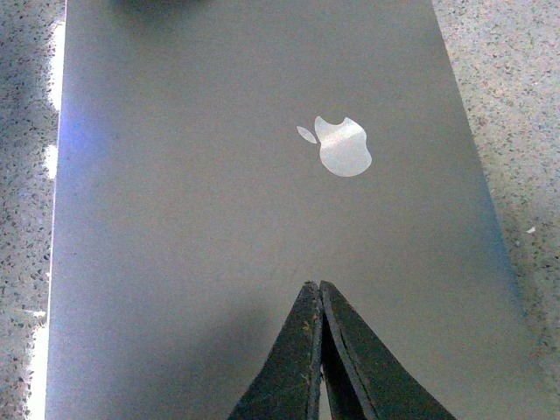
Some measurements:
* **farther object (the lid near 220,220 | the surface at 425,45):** surface at 425,45
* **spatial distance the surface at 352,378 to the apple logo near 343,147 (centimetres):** 15
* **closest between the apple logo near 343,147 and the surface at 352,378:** surface at 352,378
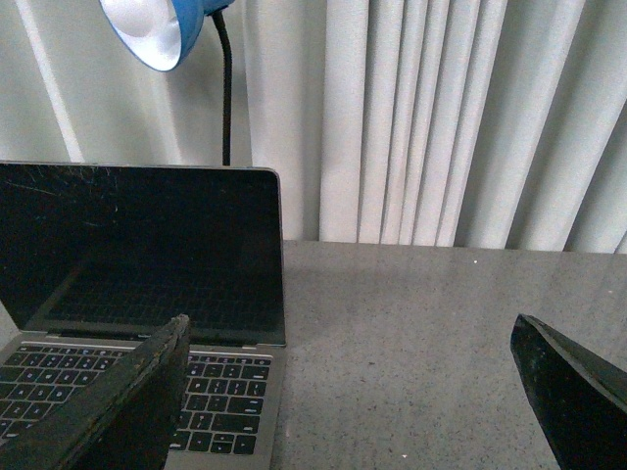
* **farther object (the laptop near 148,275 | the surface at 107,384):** laptop near 148,275
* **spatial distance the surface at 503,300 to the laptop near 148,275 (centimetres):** 43
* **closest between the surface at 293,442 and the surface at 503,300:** surface at 293,442
